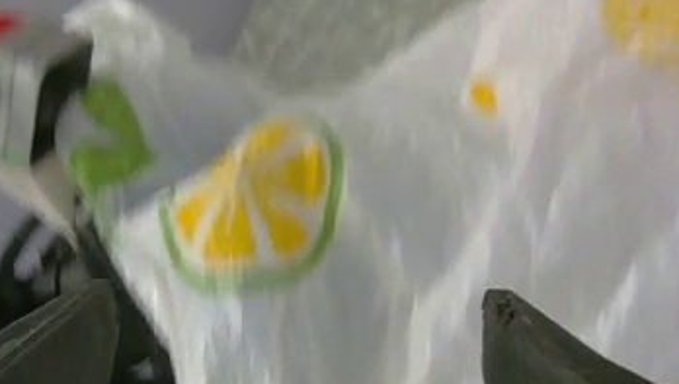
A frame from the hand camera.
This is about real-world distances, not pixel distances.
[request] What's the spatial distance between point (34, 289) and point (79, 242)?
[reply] 1.9 inches
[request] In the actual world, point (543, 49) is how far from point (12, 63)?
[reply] 6.8 inches
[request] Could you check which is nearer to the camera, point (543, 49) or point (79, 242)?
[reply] point (543, 49)
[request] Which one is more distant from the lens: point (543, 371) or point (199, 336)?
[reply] point (199, 336)
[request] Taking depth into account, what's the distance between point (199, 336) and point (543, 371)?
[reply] 6.2 inches
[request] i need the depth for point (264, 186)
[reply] 9.8 inches
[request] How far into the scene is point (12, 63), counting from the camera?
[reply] 11.1 inches
